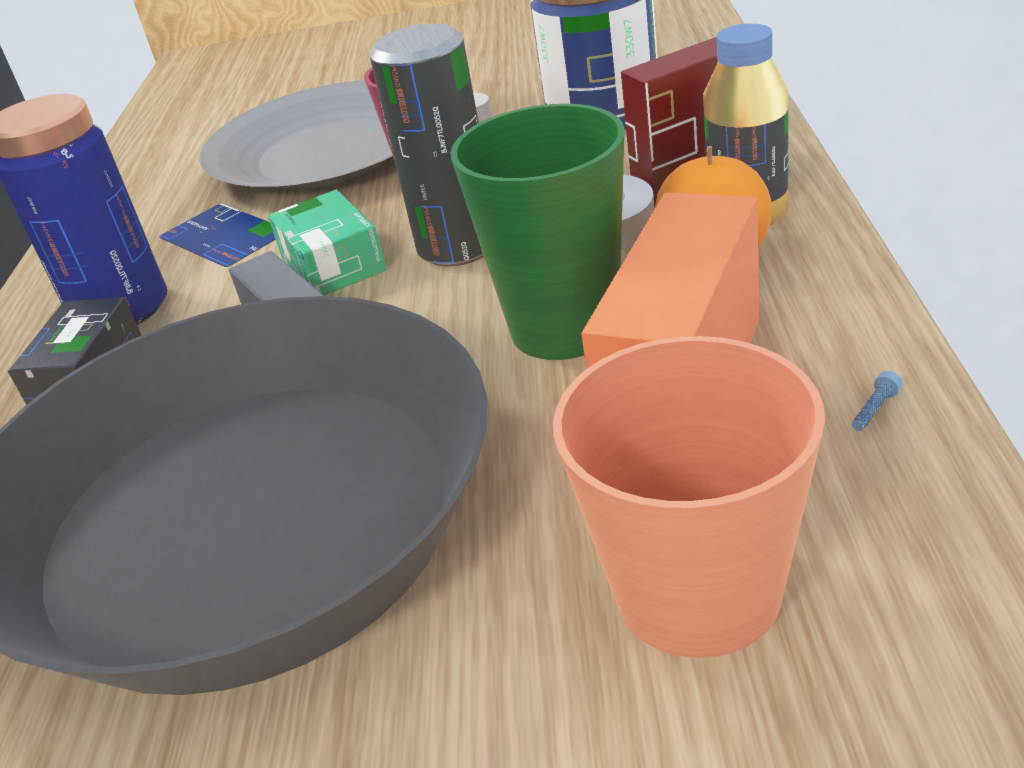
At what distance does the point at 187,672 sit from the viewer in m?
0.373

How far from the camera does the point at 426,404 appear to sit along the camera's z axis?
512 mm

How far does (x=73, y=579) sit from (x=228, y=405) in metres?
0.125

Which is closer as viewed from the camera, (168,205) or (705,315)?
(705,315)

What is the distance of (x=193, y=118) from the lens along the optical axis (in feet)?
3.009

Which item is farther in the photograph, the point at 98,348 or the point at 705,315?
the point at 98,348

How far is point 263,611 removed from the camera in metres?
0.433

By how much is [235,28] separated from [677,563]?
0.908 meters

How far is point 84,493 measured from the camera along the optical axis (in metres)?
0.514

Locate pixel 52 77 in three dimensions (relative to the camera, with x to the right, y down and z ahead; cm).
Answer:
(-164.3, -109.6, 375.2)

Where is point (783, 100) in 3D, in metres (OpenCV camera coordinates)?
(0.151, -0.158, 0.585)

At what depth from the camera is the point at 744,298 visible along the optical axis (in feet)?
1.662

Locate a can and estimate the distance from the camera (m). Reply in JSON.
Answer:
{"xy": [428, 133], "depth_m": 0.586}

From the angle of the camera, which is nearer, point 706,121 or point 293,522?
point 293,522

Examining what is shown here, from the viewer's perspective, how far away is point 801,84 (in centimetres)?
271.2

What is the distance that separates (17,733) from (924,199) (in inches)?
82.95

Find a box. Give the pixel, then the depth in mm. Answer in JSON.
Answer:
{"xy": [328, 242], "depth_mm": 624}

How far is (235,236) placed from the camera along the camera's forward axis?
72.0 centimetres

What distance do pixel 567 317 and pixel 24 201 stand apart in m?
0.312
